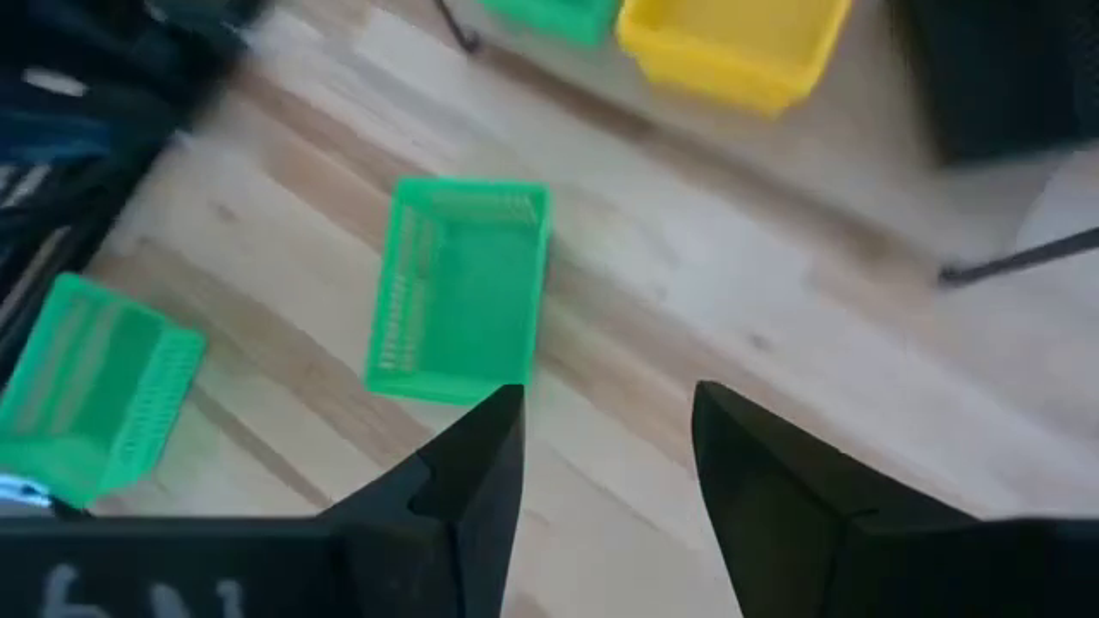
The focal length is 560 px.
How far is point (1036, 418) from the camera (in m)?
0.350
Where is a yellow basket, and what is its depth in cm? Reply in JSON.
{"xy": [742, 35], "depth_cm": 35.9}
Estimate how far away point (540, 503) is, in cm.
39.5
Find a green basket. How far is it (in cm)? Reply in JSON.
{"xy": [459, 285], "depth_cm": 42.1}
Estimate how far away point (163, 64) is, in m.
0.457
